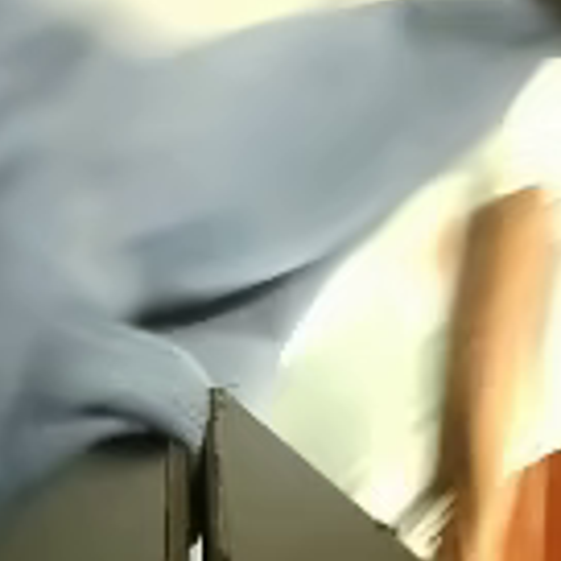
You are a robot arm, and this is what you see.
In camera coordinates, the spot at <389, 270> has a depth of 601 millimetres.
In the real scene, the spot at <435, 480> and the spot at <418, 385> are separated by 98 millimetres, point to point.
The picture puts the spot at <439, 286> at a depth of 684 millimetres.
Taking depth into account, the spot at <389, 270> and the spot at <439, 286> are 94 millimetres apart.
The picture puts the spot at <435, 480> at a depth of 739 millimetres.
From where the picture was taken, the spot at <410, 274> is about 632 millimetres away.
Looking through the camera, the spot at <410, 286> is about 636 millimetres away.
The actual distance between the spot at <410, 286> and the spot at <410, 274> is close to 9 millimetres.
